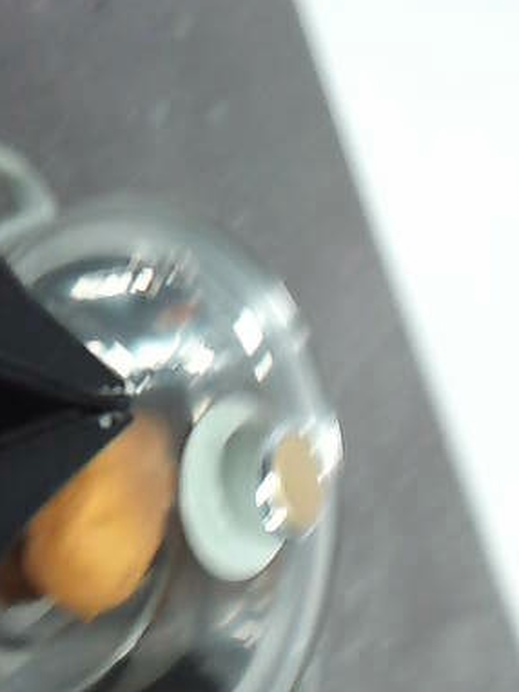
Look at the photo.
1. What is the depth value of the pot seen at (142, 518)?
367 mm
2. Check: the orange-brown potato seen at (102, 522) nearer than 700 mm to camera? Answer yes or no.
Yes
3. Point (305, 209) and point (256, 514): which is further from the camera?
Point (305, 209)
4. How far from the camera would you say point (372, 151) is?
813 mm
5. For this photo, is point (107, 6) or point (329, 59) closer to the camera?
Point (107, 6)
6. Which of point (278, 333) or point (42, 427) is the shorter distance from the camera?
Point (42, 427)
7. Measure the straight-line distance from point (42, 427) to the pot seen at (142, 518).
278 mm
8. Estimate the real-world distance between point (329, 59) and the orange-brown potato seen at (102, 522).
576 mm
